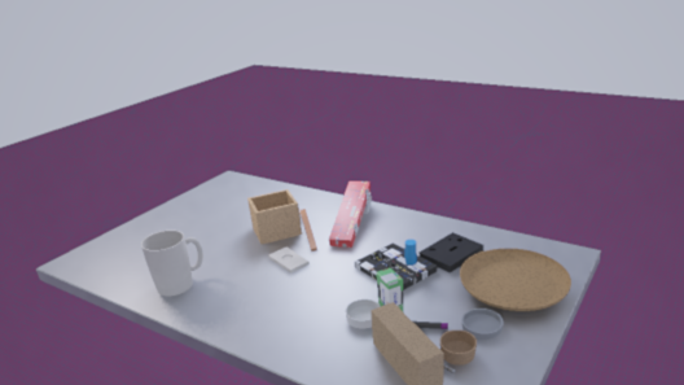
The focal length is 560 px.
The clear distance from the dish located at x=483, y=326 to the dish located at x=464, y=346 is 19 mm.
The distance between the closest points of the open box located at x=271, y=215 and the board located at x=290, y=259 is 50 mm.
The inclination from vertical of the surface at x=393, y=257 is 90 deg.
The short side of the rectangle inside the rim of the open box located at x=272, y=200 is 72 mm.
